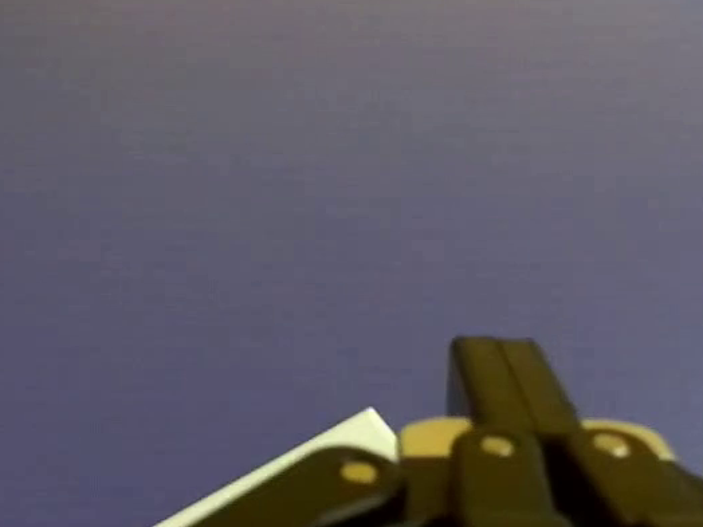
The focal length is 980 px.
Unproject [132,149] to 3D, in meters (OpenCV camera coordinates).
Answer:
(-0.097, -0.050, 0.433)

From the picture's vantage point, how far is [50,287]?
1.242ft

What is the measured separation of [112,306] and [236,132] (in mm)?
110

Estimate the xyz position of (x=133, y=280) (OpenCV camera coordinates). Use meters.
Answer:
(-0.085, 0.007, 0.381)

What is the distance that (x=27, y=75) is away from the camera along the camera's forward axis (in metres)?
0.467

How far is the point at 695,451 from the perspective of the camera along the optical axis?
33.5cm

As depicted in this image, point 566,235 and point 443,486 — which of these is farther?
point 566,235

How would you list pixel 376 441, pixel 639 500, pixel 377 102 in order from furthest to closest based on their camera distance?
1. pixel 377 102
2. pixel 376 441
3. pixel 639 500

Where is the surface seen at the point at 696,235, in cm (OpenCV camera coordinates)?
(13.9, -1.1, 40.3)

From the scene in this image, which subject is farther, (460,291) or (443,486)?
(460,291)

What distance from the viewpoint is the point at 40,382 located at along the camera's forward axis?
1.149ft

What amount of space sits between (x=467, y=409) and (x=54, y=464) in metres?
0.222

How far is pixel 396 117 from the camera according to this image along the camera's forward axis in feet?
1.485

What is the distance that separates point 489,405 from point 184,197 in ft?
0.947

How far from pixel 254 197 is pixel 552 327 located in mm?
134

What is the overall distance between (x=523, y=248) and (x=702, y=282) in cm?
6.9

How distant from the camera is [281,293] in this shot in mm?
378

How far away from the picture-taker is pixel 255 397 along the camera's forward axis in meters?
0.347

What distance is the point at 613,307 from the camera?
0.375 meters

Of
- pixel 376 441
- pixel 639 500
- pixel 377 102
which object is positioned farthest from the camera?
pixel 377 102

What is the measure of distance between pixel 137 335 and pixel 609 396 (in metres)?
0.173

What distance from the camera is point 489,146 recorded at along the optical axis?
44.1 cm
